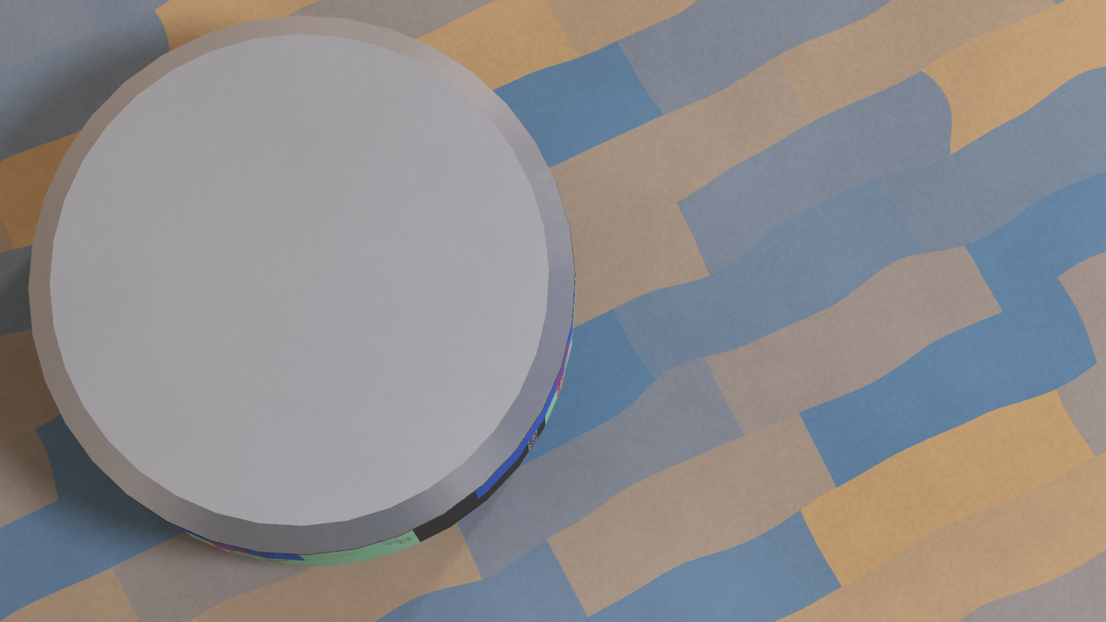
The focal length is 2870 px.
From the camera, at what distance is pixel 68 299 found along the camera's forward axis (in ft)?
1.452

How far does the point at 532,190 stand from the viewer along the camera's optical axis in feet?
1.460

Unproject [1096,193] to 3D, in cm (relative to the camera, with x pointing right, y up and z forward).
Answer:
(9.1, 2.0, 48.0)

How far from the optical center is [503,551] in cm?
47.1

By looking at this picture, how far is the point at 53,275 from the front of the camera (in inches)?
17.45

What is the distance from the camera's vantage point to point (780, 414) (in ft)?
1.558

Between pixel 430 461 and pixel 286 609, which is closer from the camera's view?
pixel 430 461

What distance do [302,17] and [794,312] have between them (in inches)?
3.75

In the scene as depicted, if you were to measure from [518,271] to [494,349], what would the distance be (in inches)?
0.50

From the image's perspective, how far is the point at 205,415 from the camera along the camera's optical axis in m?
0.440

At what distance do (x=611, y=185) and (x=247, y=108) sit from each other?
6.7 centimetres

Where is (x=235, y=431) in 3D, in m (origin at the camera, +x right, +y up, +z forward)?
(-0.049, -0.018, 0.439)

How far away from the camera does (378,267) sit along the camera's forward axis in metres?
0.443

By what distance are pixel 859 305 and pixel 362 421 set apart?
0.091 m

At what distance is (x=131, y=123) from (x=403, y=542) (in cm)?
7.8

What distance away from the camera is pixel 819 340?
477mm

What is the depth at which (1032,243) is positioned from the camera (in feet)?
1.572

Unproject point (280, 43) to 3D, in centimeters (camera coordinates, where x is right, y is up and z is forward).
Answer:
(-4.2, 4.2, 44.9)

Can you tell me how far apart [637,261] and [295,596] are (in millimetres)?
79
